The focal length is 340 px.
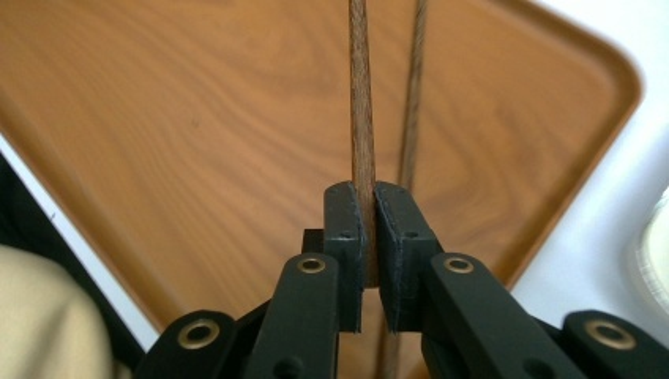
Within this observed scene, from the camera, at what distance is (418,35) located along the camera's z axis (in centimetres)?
20.8

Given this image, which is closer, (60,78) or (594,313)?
(594,313)

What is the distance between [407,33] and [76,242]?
0.208 meters

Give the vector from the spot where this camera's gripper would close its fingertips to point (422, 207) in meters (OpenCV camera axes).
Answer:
(0.033, 0.000, 0.049)

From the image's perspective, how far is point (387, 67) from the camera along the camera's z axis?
0.647 ft

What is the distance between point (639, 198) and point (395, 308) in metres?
0.165

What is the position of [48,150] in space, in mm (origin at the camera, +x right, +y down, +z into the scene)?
(-144, -20, 172)

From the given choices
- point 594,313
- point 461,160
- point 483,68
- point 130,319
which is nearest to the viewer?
point 594,313

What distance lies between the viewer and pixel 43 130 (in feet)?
0.581

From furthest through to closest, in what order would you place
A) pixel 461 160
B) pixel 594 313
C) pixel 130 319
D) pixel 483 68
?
pixel 483 68 > pixel 461 160 > pixel 130 319 > pixel 594 313

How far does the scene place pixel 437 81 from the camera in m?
0.193

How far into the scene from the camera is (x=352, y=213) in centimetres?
8.9

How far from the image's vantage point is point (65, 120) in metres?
0.180

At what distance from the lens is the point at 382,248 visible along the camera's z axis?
0.089 metres

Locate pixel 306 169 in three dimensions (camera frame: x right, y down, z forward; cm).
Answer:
(-1.3, -1.0, 16.9)

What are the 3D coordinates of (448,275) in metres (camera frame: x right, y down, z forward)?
(0.023, 0.017, 0.067)

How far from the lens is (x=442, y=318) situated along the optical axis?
0.064 meters

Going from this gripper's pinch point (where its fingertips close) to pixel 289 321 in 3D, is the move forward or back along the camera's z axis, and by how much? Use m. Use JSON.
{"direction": "back", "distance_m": 0.056}

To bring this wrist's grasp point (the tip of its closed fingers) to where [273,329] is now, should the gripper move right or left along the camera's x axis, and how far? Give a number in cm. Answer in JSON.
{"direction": "left", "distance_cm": 1.8}

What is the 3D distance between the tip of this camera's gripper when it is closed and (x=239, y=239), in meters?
0.067

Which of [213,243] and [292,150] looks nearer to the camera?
[213,243]

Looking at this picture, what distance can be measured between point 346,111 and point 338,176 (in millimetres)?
39

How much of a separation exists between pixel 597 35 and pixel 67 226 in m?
0.296

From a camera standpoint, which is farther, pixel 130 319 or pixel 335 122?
pixel 335 122

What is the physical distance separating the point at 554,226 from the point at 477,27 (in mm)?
134

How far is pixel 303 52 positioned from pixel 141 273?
0.144 metres

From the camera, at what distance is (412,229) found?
8.1 centimetres
